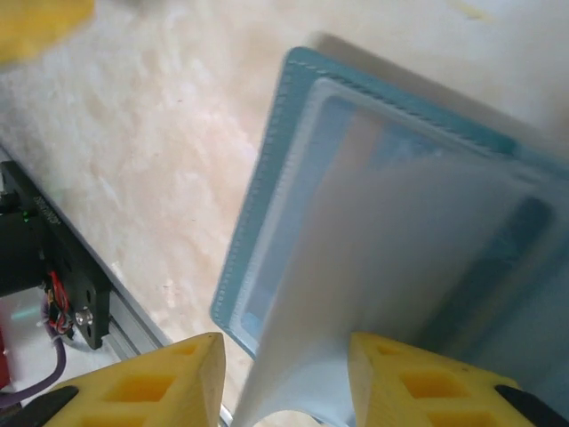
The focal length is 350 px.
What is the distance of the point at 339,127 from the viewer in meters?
0.090

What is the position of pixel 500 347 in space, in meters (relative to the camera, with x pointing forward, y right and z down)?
(0.077, 0.048, 0.029)

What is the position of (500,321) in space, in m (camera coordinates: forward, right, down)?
(0.076, 0.047, 0.023)

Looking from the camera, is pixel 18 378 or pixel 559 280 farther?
pixel 18 378

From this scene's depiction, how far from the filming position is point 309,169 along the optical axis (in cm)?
10.0

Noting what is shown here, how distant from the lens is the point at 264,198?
0.115 m

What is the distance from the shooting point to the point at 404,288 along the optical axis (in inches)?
3.39

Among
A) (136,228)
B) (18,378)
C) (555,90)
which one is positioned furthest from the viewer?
(18,378)

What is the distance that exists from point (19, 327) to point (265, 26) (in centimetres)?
59.6

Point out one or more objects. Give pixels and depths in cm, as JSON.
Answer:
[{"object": "blurred grey card", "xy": [382, 294], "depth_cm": 8.9}]

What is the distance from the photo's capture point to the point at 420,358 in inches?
2.92

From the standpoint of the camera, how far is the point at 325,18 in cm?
9.1

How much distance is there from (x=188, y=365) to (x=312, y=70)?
77mm

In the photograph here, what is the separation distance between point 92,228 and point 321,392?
0.194 m

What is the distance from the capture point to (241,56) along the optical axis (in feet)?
0.373

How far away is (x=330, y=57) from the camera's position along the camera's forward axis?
9.2 centimetres

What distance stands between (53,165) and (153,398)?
248mm

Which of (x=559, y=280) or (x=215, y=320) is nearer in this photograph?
(x=559, y=280)
